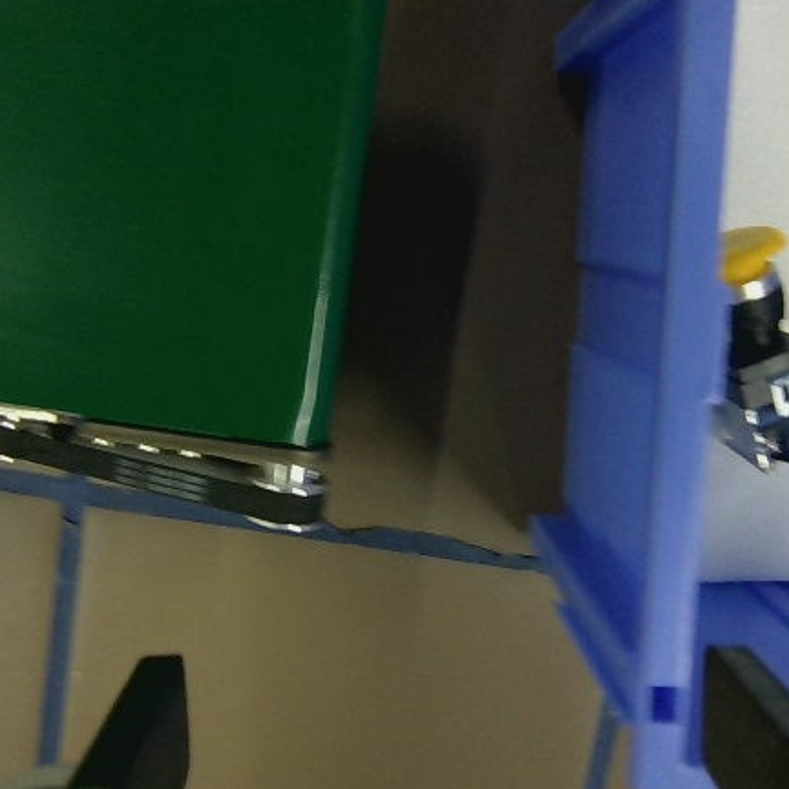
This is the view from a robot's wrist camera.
Input: How much do the fingers need to go left or right to get in line with the yellow button at (747, 247)?
Output: right: 11.5 centimetres
Input: camera image wise should i go up or down to be aiming at the yellow button at (747, 247)
Output: up
Input: If we only count the gripper's forward direction, how far is the yellow button at (747, 247) from the fingertips?
Output: 14.2 centimetres
